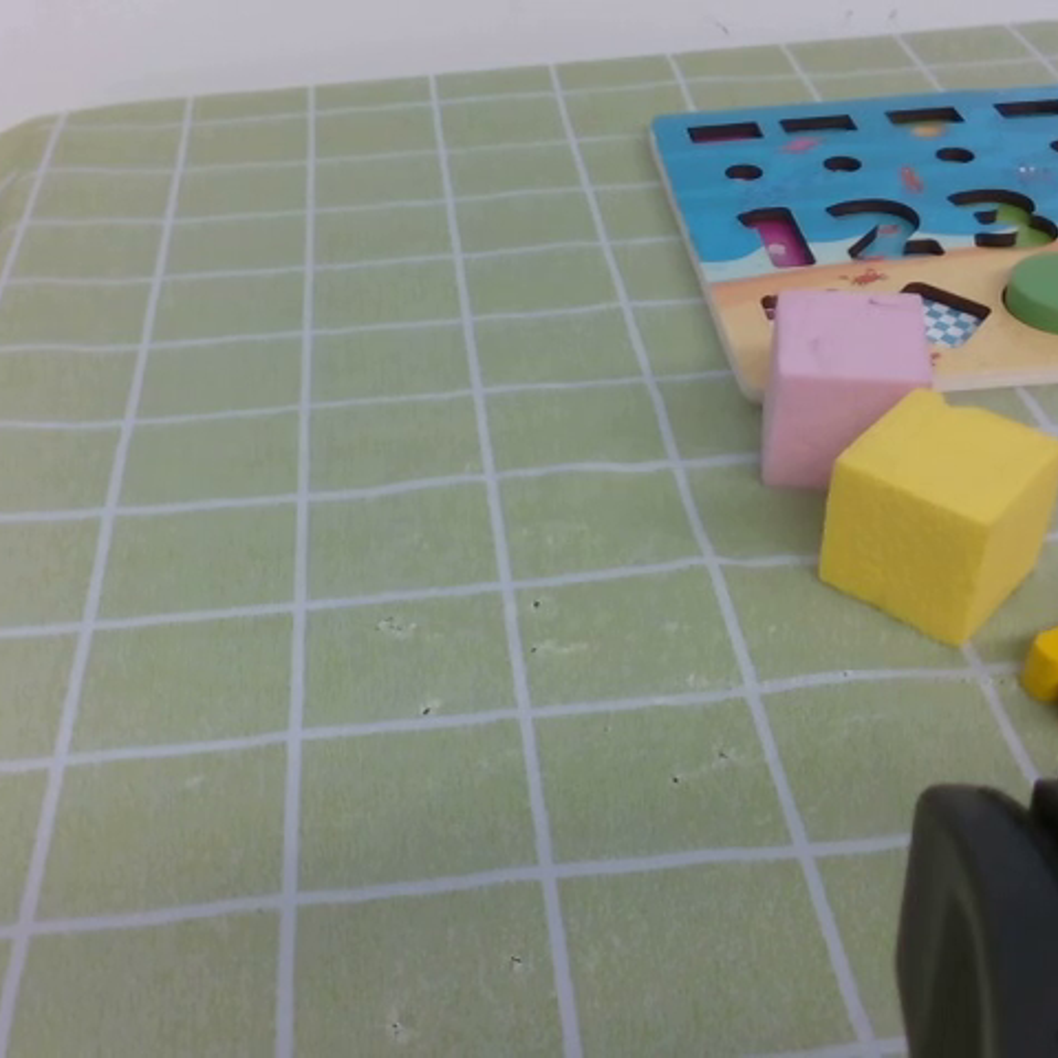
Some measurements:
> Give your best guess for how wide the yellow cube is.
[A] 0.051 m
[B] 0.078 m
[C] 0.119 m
[A]
